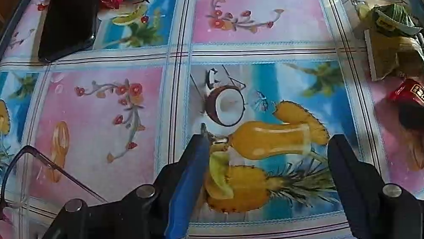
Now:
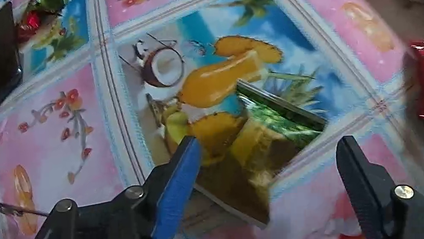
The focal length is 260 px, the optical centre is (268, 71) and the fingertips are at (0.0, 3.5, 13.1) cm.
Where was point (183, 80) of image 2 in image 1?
[238, 126]
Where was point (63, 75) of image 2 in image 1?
[133, 64]
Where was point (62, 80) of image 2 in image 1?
[130, 69]
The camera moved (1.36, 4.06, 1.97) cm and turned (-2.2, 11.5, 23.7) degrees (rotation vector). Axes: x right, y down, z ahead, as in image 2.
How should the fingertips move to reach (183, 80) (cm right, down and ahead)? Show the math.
In image 1: (238, 126)
Lens distortion: small
Without the rotation = (238, 126) rotated by (2.2, -11.5, -23.7) degrees = (209, 136)
Shift in y = 136 - 80 = 56 px
Pixels from centre = 136 - 71 = 65 px
Depth = (focal length * move down - pixels from centre * move ahead) / shift = (260 * 4.06 - 65 * 1.97) / 56 = (1055.6 - 128.05) / 56 = 927.55 / 56 = 16.6 cm
Right of the camera: about -5.7 cm
Down from the camera: about 0.6 cm
Offset = (right, down, depth) - fingertips = (-5.7, 0.6, 16.6) - (0.0, 3.5, 13.1) = (-5.7, -2.9, 3.5) cm
Between the fingers? no
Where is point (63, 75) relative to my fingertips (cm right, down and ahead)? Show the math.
In image 1: (133, 64)
Lens distortion: too large to triangulate
Estimated depth: about 16.0 cm
Right of the camera: about -16.4 cm
Down from the camera: about 0.3 cm
Offset = (right, down, depth) - fingertips = (-16.4, 0.3, 16.0) - (0.0, 3.5, 13.1) = (-16.4, -3.2, 2.9) cm
Between the fingers? no
